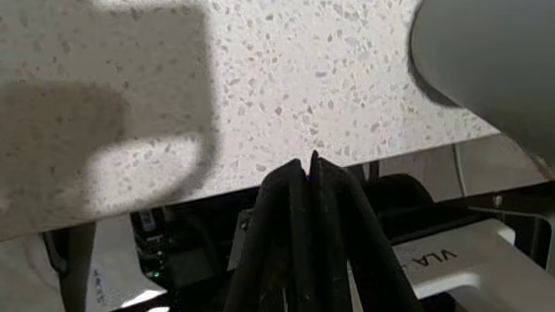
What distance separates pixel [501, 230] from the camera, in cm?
50.9 cm
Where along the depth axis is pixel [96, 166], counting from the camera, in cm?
28.1 cm
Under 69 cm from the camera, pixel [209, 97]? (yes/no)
yes
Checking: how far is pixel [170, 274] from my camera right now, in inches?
20.2 in
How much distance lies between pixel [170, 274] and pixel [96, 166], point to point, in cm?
25.2 cm
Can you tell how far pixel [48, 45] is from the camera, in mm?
255 mm
